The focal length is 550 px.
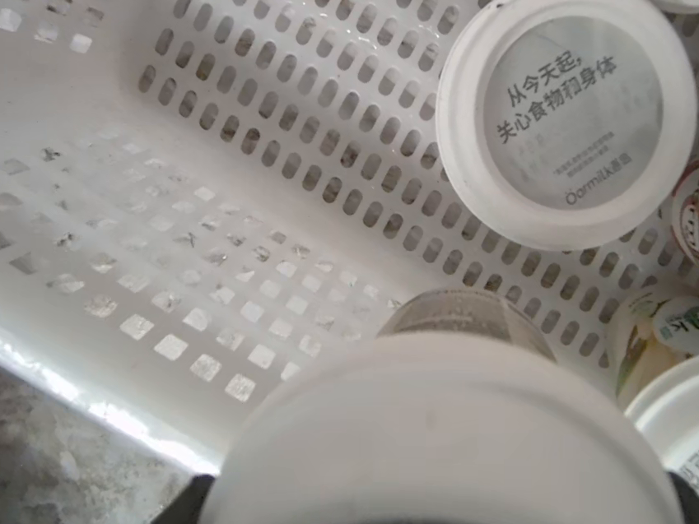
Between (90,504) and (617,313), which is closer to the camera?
(617,313)

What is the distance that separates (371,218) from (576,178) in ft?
0.359

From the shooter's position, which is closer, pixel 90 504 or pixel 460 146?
pixel 460 146

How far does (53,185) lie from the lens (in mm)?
182

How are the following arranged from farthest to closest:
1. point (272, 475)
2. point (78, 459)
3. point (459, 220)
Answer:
1. point (78, 459)
2. point (459, 220)
3. point (272, 475)

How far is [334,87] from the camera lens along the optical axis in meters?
0.225

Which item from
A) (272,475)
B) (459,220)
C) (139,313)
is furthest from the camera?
(459,220)

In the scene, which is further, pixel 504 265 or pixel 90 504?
pixel 90 504

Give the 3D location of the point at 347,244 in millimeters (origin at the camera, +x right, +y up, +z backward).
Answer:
(1, 8, -228)

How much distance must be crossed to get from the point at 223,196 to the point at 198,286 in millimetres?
58

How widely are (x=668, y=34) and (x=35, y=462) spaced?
0.298m

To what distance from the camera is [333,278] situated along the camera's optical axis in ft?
0.702

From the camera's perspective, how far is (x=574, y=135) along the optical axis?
0.136 meters

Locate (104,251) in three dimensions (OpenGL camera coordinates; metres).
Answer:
(-0.067, 0.004, -0.172)

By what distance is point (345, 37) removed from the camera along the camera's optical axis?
0.712 ft

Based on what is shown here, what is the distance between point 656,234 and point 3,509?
1.003ft

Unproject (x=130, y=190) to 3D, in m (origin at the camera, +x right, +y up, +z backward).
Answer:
(-0.072, 0.024, -0.202)

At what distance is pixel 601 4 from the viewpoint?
0.126 meters

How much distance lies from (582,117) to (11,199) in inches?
6.18

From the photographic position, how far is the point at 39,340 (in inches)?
5.80

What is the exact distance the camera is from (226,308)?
6.96 inches

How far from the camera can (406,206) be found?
22.6 centimetres

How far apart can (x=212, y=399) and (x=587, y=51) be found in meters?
0.125
